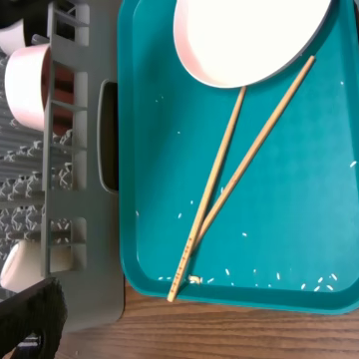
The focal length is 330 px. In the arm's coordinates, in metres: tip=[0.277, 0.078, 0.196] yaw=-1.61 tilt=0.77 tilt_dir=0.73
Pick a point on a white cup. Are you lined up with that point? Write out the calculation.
White cup: pixel (19, 263)
Going straight down, the gripper lands at: (357, 242)
Gap right in the image: about -0.341 m
Gap up in the image: about -0.037 m
Image right, in the arm's axes = (cos(yaw), sin(yaw)) = (cos(-1.61), sin(-1.61)) = (-0.039, -0.999)
Image up, in the arm's axes = (-sin(yaw), cos(yaw)) = (0.999, -0.039)
Move = gap right * image right + gap up * image up = -0.341 * (-0.039, -0.999) + (-0.037) * (0.999, -0.039) = (-0.024, 0.342) m
New position = tip + move = (0.277, 0.078) + (-0.024, 0.342) = (0.253, 0.420) m
Length of the move = sqrt((-0.024)^2 + 0.342^2) = 0.343 m
Lined up (within 0.02 m)? 0.343 >= 0.02, so no
